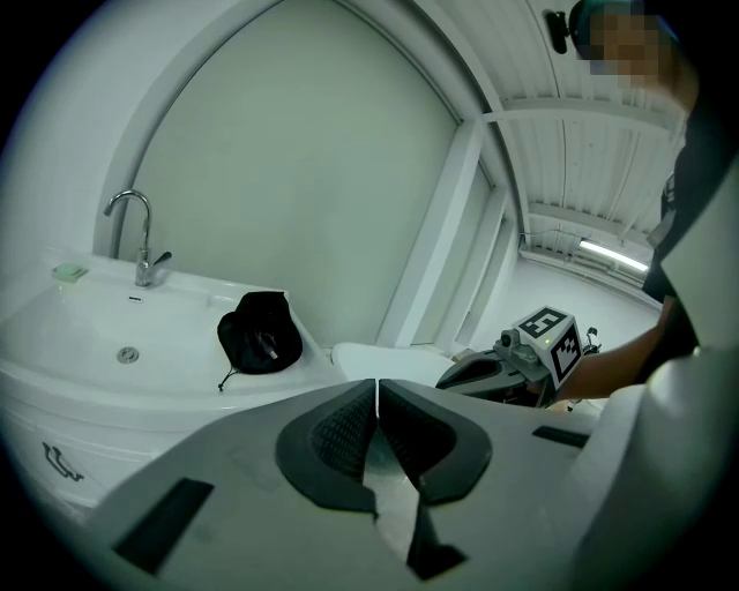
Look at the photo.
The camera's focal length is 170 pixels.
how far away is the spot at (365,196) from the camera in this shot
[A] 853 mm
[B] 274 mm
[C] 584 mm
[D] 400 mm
A
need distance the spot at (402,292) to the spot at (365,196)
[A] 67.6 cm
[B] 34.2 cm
A
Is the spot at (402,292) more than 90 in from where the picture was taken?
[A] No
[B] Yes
A
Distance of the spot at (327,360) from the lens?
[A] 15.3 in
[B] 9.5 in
A
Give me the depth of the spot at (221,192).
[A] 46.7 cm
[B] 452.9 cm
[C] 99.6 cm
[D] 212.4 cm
A
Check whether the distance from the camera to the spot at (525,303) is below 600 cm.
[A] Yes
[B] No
A
